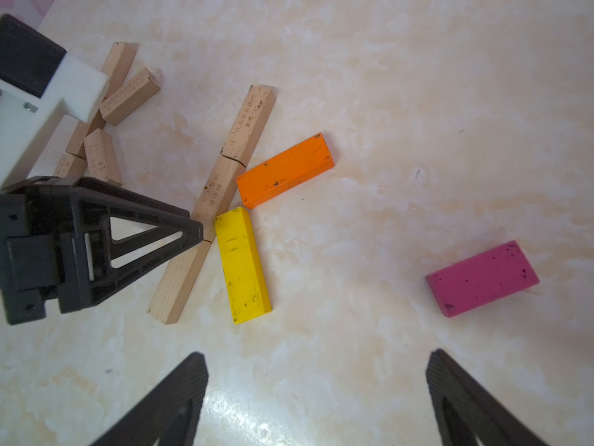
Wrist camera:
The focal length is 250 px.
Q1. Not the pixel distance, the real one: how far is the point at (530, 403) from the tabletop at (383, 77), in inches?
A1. About 10.2 inches

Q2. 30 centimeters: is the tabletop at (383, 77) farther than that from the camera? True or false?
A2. False

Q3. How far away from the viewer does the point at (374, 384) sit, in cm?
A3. About 17.8 centimeters

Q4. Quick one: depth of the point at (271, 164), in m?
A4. About 0.232 meters

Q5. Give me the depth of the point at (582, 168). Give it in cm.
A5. About 16.8 centimeters

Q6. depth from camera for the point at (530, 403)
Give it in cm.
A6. About 14.9 centimeters

